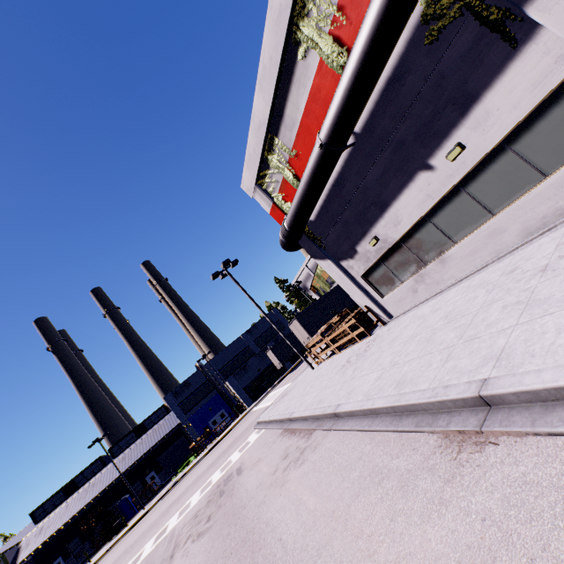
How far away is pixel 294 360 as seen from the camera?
1756 inches

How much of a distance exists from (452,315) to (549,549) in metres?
5.73

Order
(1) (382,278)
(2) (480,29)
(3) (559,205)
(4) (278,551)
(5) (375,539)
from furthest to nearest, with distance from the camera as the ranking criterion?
1. (1) (382,278)
2. (3) (559,205)
3. (2) (480,29)
4. (4) (278,551)
5. (5) (375,539)

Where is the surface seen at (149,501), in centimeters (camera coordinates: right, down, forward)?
(-1881, 3119, 4000)

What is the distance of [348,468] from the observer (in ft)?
18.1

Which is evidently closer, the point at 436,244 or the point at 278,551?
the point at 278,551

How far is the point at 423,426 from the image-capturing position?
4.61 m

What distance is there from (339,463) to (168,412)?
56299 mm

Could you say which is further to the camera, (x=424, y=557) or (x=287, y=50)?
(x=287, y=50)

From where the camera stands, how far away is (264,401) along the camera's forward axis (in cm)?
3222

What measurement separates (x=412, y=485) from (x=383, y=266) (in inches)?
384

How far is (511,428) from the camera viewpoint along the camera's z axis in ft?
10.7

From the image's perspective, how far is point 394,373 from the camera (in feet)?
23.1

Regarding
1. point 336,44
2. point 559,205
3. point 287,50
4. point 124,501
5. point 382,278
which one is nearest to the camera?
point 559,205

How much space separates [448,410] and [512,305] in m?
2.41

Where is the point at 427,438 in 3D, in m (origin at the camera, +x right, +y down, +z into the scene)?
(2.28, 2.44, 4.41)

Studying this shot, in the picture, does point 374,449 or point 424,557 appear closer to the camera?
point 424,557

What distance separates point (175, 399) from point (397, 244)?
45.1 m

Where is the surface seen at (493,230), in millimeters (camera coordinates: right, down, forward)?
(6362, -1554, 8500)

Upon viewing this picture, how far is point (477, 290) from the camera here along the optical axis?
7.38 m

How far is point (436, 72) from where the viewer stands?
24.4 feet

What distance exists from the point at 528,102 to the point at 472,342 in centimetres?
585

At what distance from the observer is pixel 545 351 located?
3572 millimetres
